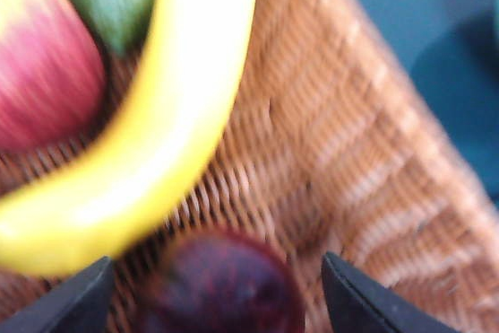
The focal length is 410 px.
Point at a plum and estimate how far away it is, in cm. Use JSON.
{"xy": [219, 319], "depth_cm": 12.3}
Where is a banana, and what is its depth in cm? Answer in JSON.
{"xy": [85, 212], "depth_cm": 14.4}
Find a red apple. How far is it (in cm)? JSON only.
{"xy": [16, 74], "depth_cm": 14.6}
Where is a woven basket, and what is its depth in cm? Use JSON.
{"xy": [334, 161], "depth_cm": 17.7}
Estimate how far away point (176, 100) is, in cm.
15.6
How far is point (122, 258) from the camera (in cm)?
18.4
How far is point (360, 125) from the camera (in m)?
0.161
